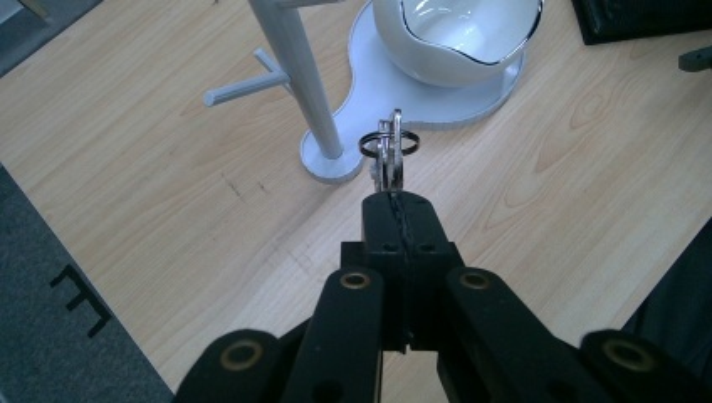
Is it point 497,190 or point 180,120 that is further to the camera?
point 180,120

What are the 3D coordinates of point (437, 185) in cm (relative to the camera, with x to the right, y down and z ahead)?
(7.2, -1.5, 32.6)

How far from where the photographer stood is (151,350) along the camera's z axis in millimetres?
304

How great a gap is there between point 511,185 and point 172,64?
1.176ft

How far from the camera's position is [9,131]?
1.215 feet

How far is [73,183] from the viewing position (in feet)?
1.149

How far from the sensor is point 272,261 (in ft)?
1.043

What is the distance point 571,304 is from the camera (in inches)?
11.49

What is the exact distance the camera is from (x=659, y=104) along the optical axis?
0.332m

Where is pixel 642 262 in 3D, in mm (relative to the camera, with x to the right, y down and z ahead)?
(235, 50, 297)

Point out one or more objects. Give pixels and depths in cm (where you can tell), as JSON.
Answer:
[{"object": "white stand", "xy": [306, 93], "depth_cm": 22.6}, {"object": "keys", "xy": [390, 150]}]

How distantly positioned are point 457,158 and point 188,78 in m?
0.281

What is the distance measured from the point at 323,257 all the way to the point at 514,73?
0.244 metres

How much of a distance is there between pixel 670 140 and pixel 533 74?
5.20 inches

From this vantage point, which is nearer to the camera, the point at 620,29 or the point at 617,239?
the point at 617,239

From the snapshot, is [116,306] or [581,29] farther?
[581,29]

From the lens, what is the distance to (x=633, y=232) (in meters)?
0.304

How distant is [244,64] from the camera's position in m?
0.372
